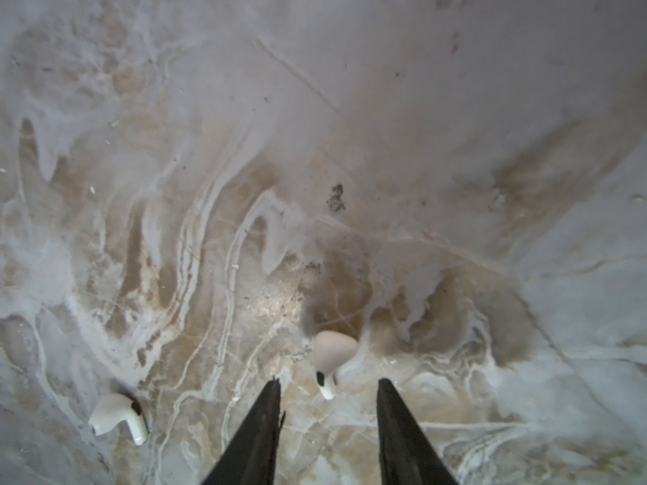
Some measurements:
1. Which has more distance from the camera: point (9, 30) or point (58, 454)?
point (58, 454)
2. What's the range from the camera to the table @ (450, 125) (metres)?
0.079
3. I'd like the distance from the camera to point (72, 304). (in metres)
0.130
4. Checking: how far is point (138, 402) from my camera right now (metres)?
0.144
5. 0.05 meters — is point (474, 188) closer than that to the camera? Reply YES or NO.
NO
